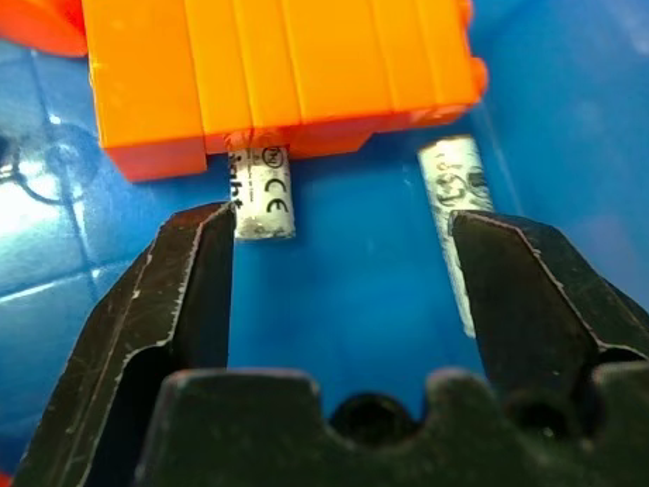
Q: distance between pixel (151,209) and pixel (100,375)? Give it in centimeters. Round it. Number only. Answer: 7
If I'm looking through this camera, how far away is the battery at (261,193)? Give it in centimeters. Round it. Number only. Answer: 12
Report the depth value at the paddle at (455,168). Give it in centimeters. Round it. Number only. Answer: Not in this picture.
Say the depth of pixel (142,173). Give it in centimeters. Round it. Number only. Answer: 12
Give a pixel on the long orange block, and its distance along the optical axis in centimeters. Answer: (280,65), 10 cm
